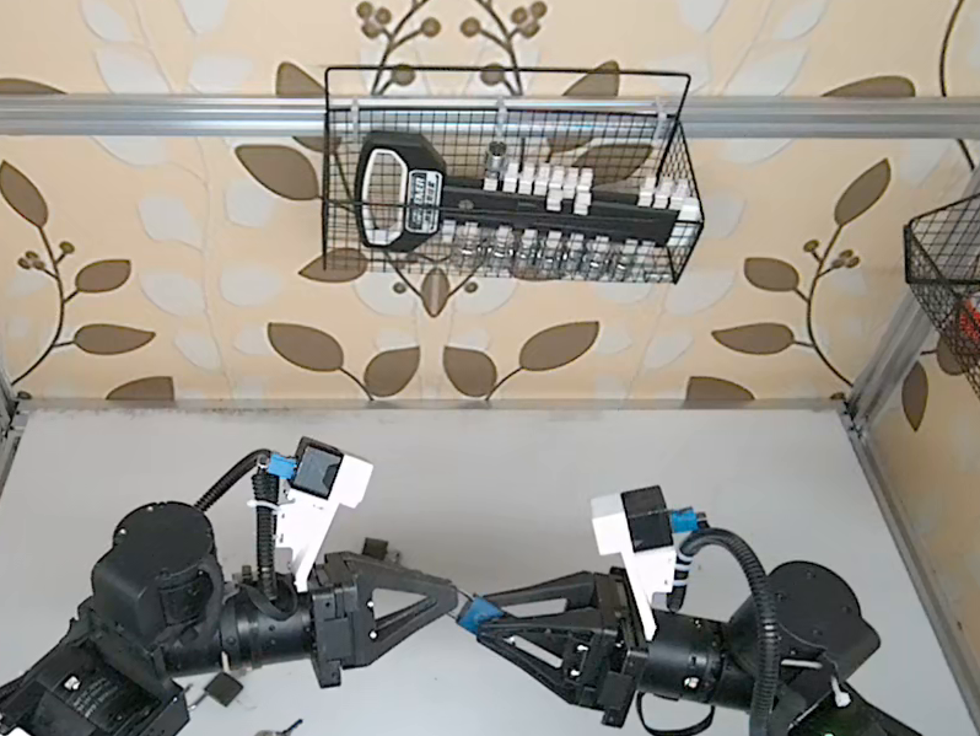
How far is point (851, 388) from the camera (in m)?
1.247
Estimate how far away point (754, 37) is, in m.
0.889
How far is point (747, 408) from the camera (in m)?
1.259
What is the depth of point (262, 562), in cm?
53.9
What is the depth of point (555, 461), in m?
1.216
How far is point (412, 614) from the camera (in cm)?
60.5
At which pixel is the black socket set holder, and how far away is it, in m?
(407, 194), 0.858 m
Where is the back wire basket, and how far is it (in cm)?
(430, 175), 84.0 cm
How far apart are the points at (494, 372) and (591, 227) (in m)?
0.387
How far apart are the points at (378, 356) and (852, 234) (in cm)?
58.3
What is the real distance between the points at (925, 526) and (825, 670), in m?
0.777
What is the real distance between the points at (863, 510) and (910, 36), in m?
0.535
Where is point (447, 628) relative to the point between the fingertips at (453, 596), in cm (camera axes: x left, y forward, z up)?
0.4, 0.0, -2.1
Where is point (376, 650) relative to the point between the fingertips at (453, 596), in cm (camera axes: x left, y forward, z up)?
5.2, -2.1, -3.3
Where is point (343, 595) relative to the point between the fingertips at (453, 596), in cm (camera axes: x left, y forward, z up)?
7.2, -6.6, 0.8
